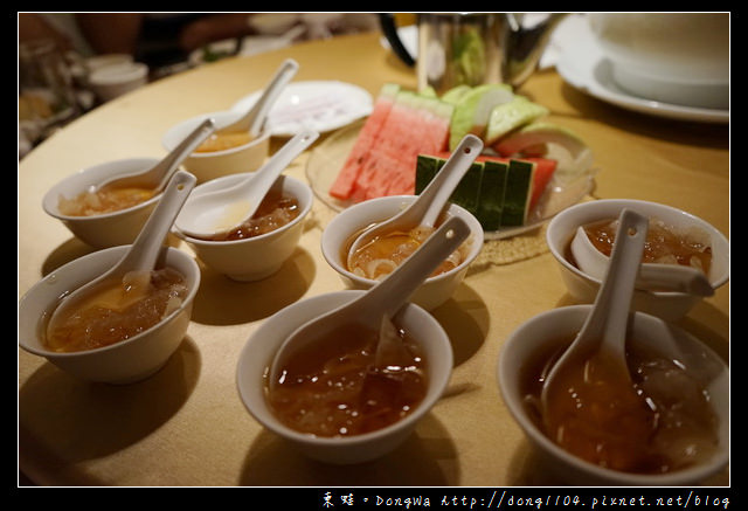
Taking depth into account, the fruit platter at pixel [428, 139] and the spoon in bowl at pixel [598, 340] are 27 centimetres apart.
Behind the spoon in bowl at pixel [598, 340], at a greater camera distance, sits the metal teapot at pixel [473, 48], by 31 centimetres.
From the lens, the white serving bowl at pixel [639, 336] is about 36 centimetres away.
